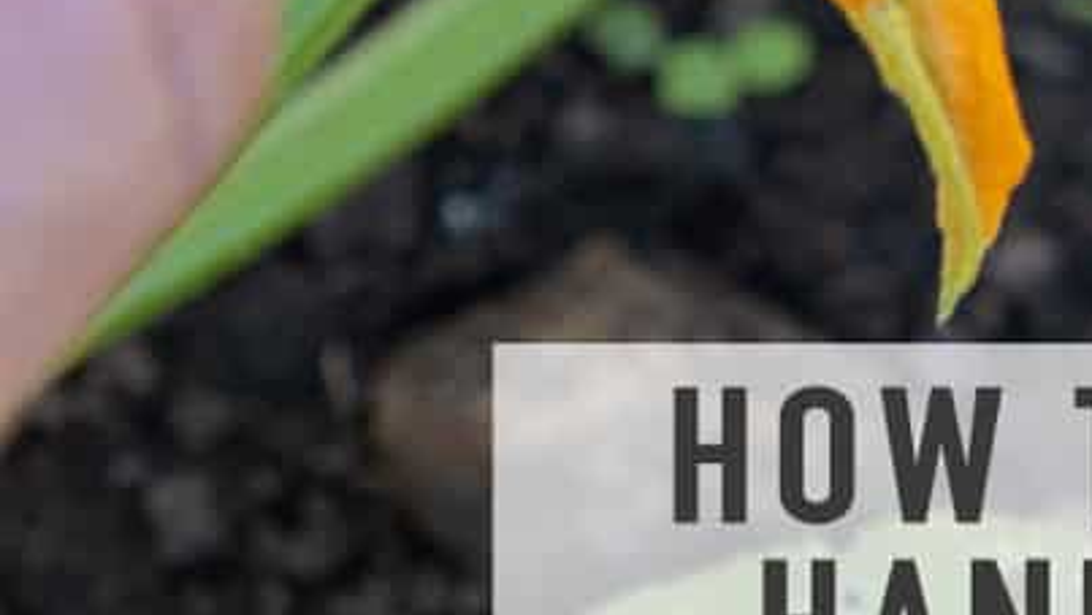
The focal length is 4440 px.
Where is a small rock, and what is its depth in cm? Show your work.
Pixel: (537, 310)
Endpoints: (383, 459), (697, 269)
Apparent size = √((697 - 383)² + (459 - 269)²) = 367 px
True size ≈ 5.3 cm
Depth = focal length × true size / apparent size = 4440 × 5.3 / 367 = 64.1 cm
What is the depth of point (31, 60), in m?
0.383
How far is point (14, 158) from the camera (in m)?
0.380
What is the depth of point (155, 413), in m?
0.646
